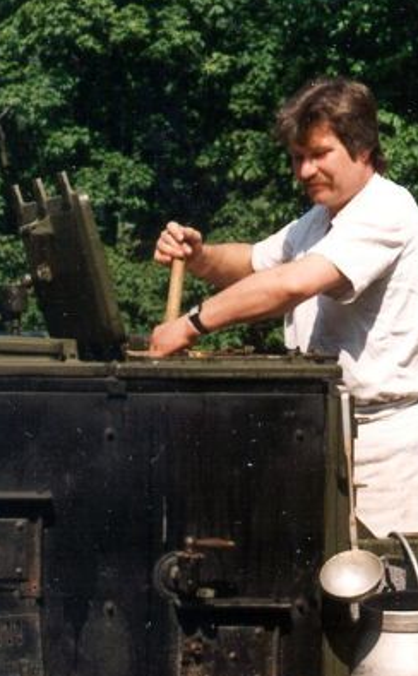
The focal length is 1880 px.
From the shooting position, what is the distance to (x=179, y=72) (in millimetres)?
25231

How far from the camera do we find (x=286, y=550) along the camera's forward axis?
4.73 meters

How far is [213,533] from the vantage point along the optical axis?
4637mm

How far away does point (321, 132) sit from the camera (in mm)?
5256

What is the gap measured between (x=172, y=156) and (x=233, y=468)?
20615mm

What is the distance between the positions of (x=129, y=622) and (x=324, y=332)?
1154 millimetres

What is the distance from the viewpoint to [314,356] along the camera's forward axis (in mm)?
4845

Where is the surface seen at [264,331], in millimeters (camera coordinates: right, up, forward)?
(647, 79, 21982)

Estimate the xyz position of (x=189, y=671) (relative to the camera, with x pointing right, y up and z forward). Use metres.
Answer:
(-0.05, -0.82, 4.61)

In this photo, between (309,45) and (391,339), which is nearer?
(391,339)

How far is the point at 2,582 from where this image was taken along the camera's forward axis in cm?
439

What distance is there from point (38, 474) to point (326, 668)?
37.0 inches

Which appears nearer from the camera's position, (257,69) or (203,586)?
(203,586)

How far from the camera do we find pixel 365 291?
5213mm

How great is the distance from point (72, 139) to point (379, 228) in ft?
61.5

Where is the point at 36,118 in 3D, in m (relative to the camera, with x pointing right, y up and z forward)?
(-2.19, 2.79, 23.94)

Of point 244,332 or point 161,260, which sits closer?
point 161,260

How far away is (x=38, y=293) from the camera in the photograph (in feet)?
16.3

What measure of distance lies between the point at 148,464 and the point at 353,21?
1857cm

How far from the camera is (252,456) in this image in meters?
4.70

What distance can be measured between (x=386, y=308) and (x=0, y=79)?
763 inches
